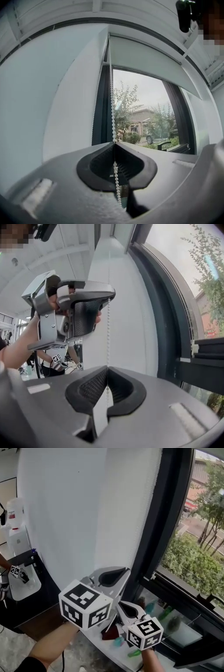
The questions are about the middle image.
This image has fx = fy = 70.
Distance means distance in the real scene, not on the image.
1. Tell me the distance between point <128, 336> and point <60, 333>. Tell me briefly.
~163 mm
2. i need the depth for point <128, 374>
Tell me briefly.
77 mm, roughly.
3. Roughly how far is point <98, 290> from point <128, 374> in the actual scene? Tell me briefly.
approx 133 mm
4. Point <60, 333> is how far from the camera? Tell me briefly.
Approximately 88 mm.
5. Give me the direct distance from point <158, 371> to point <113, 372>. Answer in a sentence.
It's about 186 mm.
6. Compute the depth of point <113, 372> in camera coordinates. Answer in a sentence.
That's 88 mm.
